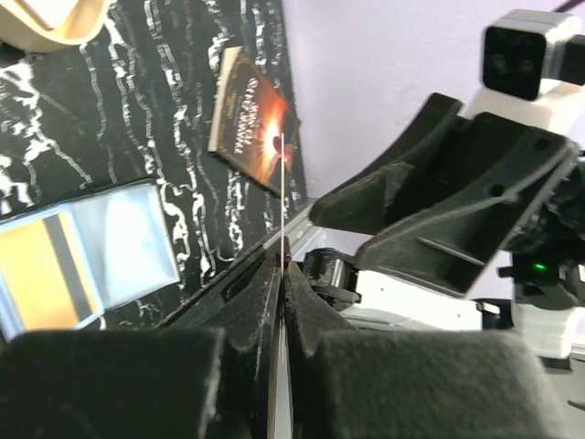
Going straight from the surface at (275, 281) to the surface at (460, 147) covers 16.7 centimeters.
The distance from the camera to the surface at (470, 225) comes out to 19.5 centimeters.
The camera is separated from the surface at (558, 163) by 18.4 centimeters.
Given the surface at (72, 197) and the surface at (440, 161), the farther one from the lens is the surface at (72, 197).
By my estimate, the surface at (275, 281) is 12.0 centimeters from the camera.
A string stretched from the surface at (558, 163) to the surface at (440, 161) would measure 6.4 centimeters.
Comparing how far the surface at (460, 147) and the surface at (406, 19) are from the camera, the nearer is the surface at (460, 147).
